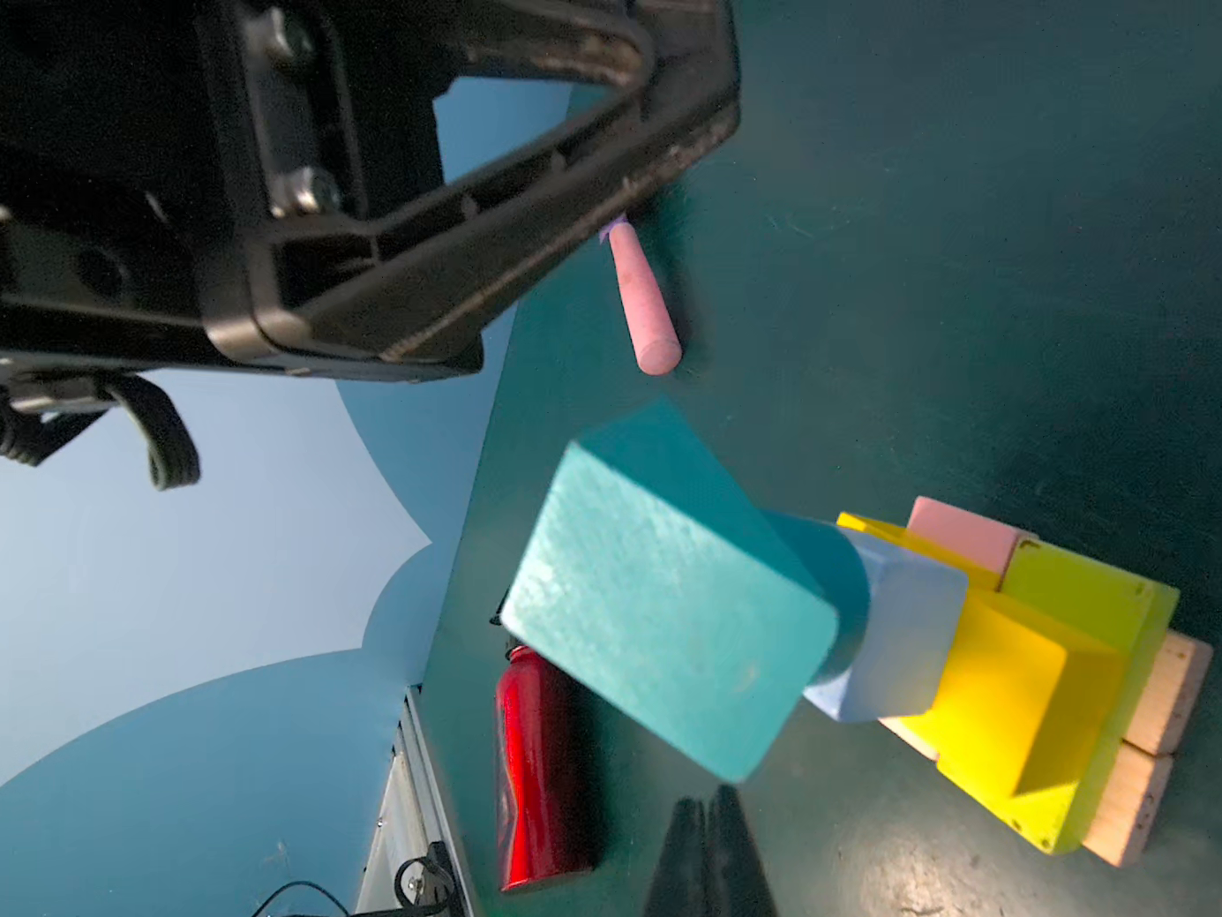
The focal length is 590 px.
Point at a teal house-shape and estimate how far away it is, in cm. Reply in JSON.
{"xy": [665, 597], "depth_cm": 7.8}
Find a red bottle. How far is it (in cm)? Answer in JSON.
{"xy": [537, 762], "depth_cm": 32.1}
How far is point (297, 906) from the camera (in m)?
0.68
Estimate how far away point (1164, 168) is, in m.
0.16
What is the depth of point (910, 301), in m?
0.22
